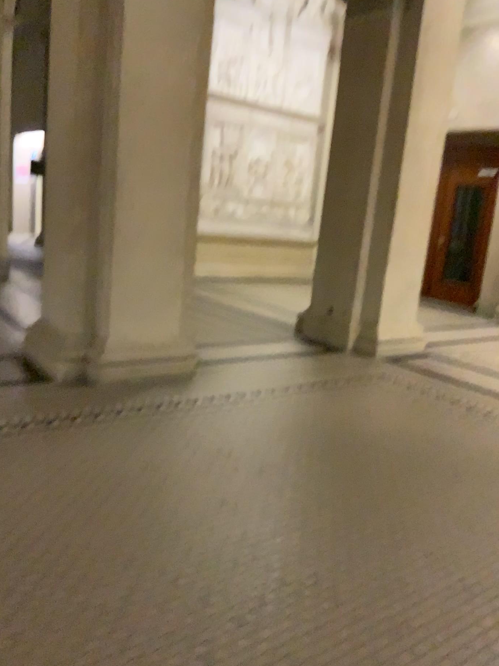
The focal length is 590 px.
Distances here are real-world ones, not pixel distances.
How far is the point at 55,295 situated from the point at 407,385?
262 cm

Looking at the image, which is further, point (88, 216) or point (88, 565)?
point (88, 216)

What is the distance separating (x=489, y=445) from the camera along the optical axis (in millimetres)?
3340

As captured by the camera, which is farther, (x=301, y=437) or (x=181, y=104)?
(x=181, y=104)

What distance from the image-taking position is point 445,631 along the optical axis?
175cm

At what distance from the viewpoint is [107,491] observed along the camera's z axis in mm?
2389

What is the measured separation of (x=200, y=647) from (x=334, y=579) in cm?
54

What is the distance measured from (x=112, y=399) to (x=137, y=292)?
72 cm

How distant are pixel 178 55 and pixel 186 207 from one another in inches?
37.1

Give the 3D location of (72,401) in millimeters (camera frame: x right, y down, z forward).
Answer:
(-1029, 399, 3411)

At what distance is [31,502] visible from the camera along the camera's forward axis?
2.25m

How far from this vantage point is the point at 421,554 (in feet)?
7.04

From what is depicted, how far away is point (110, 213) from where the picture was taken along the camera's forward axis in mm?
3590

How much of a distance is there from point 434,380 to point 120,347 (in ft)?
8.19

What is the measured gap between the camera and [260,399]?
381cm

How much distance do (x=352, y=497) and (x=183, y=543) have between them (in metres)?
0.84

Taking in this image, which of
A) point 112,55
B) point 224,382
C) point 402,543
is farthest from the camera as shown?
point 224,382

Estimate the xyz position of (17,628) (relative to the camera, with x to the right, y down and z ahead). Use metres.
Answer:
(-0.63, 0.80, 1.60)

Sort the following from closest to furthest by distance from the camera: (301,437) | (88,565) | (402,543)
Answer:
(88,565) → (402,543) → (301,437)

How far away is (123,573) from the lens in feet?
6.13

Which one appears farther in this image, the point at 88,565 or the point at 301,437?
the point at 301,437

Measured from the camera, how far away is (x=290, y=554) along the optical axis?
2070 millimetres

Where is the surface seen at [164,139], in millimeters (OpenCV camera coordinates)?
(-538, -1225, 3708)
